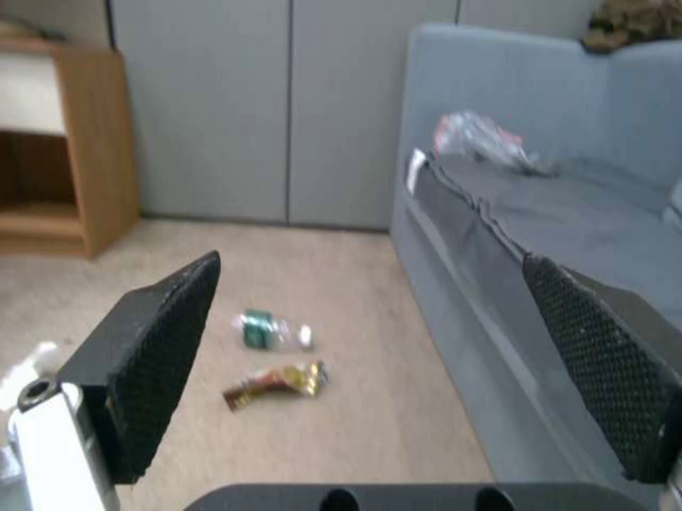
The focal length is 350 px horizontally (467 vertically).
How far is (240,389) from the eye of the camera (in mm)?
666

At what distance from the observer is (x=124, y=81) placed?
1168mm

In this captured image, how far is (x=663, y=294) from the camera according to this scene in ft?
1.277

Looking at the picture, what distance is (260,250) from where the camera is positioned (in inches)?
46.98

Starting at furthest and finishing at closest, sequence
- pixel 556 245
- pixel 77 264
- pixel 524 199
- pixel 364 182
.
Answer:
pixel 364 182
pixel 77 264
pixel 524 199
pixel 556 245

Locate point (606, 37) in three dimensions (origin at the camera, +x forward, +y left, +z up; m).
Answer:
(1.096, -0.848, 0.526)

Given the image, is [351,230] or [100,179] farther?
[351,230]

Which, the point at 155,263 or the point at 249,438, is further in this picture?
the point at 155,263

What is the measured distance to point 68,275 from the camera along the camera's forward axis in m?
0.971

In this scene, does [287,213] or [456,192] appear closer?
[456,192]

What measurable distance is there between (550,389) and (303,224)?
1.106 meters

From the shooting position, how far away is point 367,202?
1.408 metres

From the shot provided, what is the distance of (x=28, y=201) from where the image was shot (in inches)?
45.96

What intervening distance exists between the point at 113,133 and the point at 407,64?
38.62 inches

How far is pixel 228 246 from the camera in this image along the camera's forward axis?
1191 mm

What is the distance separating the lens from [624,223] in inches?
23.75

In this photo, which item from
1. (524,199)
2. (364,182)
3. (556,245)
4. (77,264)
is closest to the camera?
(556,245)

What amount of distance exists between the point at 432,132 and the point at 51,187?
4.349 feet

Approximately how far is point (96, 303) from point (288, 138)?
73.4 cm

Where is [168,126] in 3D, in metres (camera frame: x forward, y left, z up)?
(1.250, 0.630, 0.354)

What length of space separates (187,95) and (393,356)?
0.991 metres

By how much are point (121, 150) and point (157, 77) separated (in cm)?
22.4

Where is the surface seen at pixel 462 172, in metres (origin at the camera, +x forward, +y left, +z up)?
(0.762, -0.267, 0.138)
